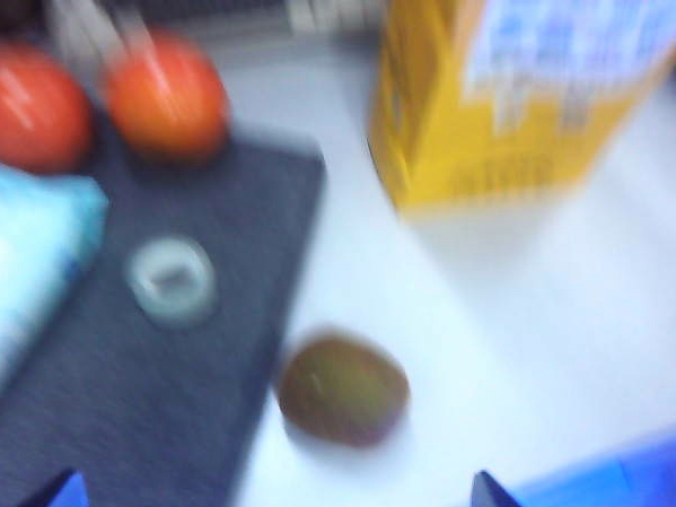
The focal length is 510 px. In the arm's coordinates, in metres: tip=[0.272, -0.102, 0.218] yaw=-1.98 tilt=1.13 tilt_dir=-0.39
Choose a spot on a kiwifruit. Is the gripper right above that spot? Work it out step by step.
Kiwifruit: at (344, 386)
Going straight down, the gripper lands: below the picture
Offset right in the picture ≈ 0.017 m
Offset up in the picture ≈ 0.078 m
Picture right, in the arm's axes = (cos(yaw), sin(yaw)) = (cos(-1.98), sin(-1.98)) = (-0.398, -0.917)
Picture up, in the arm's axes = (-sin(yaw), cos(yaw)) = (0.917, -0.398)
Move = offset right · picture right + offset up · picture up = 0.017 · (-0.398, -0.917) + 0.078 · (0.917, -0.398) = (0.065, -0.047) m
Goal = tip + move = (0.272, -0.102) + (0.065, -0.047) = (0.337, -0.149) m
Length of the move = √(0.065² + (-0.047)²) = 0.080 m
Lined up (within 0.02 m)? 0.080 ≥ 0.02, so no
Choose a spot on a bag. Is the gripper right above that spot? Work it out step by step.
Bag: at (518, 102)
Going straight down, the gripper lands: below the picture
Offset right in the picture ≈ 0.116 m
Offset up in the picture ≈ 0.235 m
Picture right, in the arm's axes = (cos(yaw), sin(yaw)) = (cos(-1.98), sin(-1.98)) = (-0.398, -0.917)
Picture up, in the arm's axes = (-sin(yaw), cos(yaw)) = (0.917, -0.398)
Move = offset right · picture right + offset up · picture up = 0.116 · (-0.398, -0.917) + 0.235 · (0.917, -0.398) = (0.169, -0.200) m
Goal = tip + move = (0.272, -0.102) + (0.169, -0.200) = (0.441, -0.302) m
Length of the move = √(0.169² + (-0.200)²) = 0.262 m
Lined up (within 0.02 m)? 0.262 ≥ 0.02, so no
